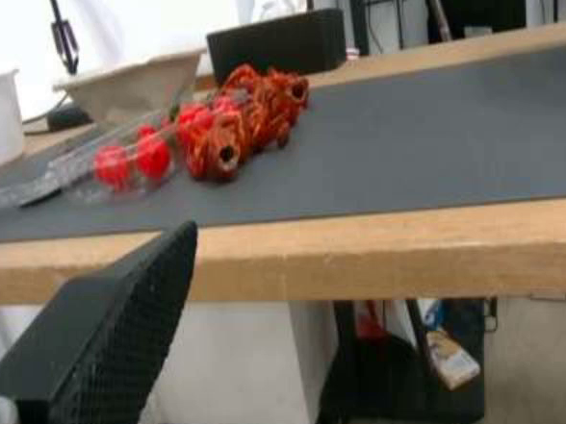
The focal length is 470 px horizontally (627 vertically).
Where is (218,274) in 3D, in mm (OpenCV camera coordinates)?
(-34, 26, 265)

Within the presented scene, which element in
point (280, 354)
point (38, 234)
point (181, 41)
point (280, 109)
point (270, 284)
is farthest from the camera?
point (280, 354)

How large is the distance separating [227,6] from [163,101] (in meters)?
0.312

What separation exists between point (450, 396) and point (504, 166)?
1015 mm

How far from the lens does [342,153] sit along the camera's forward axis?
0.371m

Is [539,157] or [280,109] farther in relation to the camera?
[280,109]

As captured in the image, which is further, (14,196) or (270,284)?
(14,196)

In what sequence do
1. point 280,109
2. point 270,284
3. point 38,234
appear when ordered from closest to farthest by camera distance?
point 270,284 → point 38,234 → point 280,109

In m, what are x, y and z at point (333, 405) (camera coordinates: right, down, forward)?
(0.139, 0.392, 1.255)

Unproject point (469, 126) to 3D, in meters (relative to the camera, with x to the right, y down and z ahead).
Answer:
(0.146, -0.050, 0.351)

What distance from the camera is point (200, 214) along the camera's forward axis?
1.072 feet

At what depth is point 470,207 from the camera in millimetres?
234

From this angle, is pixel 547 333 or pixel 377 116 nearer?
pixel 377 116

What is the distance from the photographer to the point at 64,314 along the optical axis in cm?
8.9

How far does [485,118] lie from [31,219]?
378 mm

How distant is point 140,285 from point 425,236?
0.159 m

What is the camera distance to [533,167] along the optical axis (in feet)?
0.832

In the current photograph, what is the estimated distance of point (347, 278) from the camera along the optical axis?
0.234 metres

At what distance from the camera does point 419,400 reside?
1.183 m

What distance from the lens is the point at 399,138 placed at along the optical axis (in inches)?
14.33

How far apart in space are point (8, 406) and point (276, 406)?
122.7cm

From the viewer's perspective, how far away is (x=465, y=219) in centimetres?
22.5

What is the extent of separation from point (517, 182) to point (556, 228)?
5.3 cm
